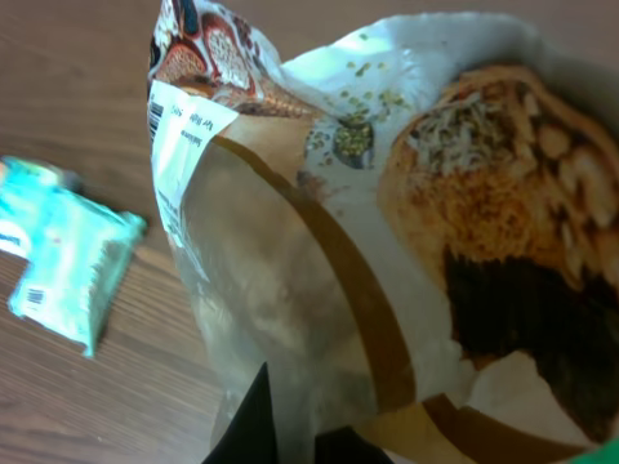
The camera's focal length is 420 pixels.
(1) How much farther from the camera is the surface at [128, 72] than the surface at [617, 54]? Report lengths in cm. Answer in JSON.
Solution: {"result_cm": 4.5}
(2) Say the depth of the surface at [89, 402]. Report lengths in cm. Answer in JSON.
Solution: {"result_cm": 34.5}
(3) What's nearer the camera in this picture, the surface at [258, 440] or the surface at [22, 29]? Answer in JSON.
Solution: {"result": "surface at [258, 440]"}
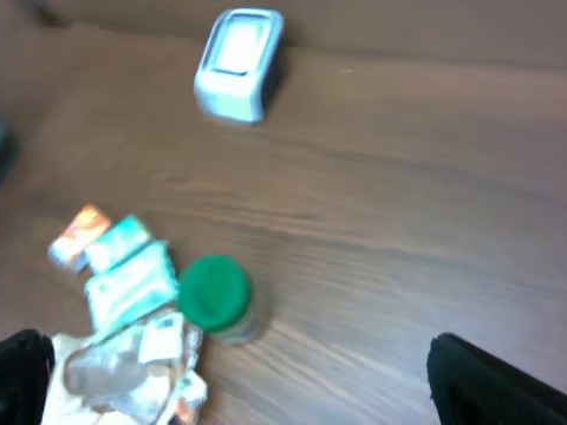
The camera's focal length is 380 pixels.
(4) How much farther from the camera is the surface at [447, 79] than the surface at [148, 385]? Report lengths in cm. Answer in JSON.
Solution: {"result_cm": 13.0}
(5) Say the depth of the surface at [82, 131]. Report lengths in cm. Answer in JSON.
Solution: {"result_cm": 59.9}
(6) What's nearer the camera in this picture, the surface at [362, 185] or the surface at [287, 338]? Answer in JSON.
Solution: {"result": "surface at [287, 338]"}
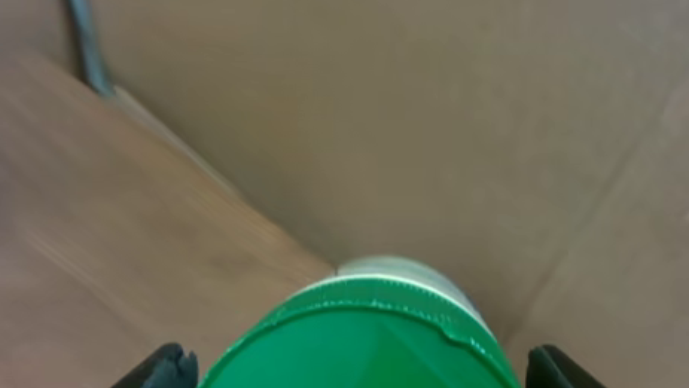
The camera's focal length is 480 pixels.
(7) How much farther from the camera is the surface at [58, 124] than the surface at [652, 292]? Report lengths in cm. Answer in JSON.
Solution: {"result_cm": 31.4}
(8) Say the depth of the surface at [429, 106]. Report lengths in cm. Answer in JSON.
Solution: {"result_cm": 33.1}
(9) What's nearer the camera in this picture, the surface at [463, 127] or the surface at [159, 370]? Answer in JSON.
Solution: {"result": "surface at [159, 370]"}
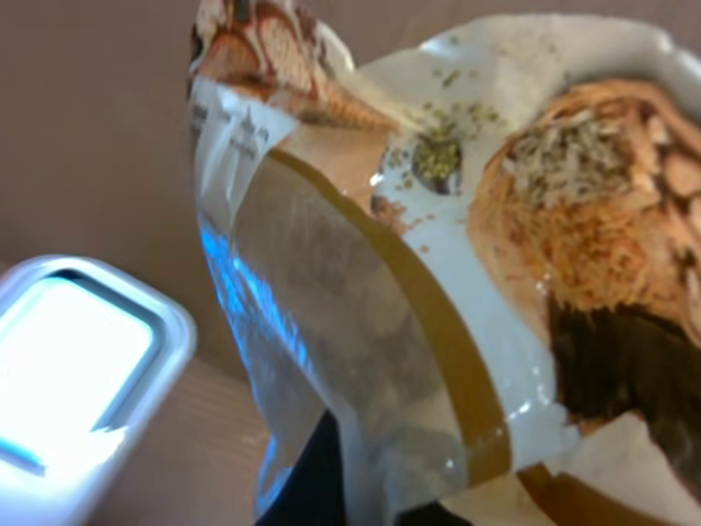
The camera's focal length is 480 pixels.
(10) How much farther from the camera is the surface at [154, 227] than the surface at [56, 329]? Report lengths in cm. Answer in JSON.
Solution: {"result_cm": 6.2}
(11) Say the depth of the surface at [46, 48]. Report lengths in cm. Answer in JSON.
Solution: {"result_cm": 24.1}
(12) What's nearer the camera in this picture, the surface at [339, 452] or the surface at [92, 415]? Answer in JSON.
Solution: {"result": "surface at [339, 452]"}
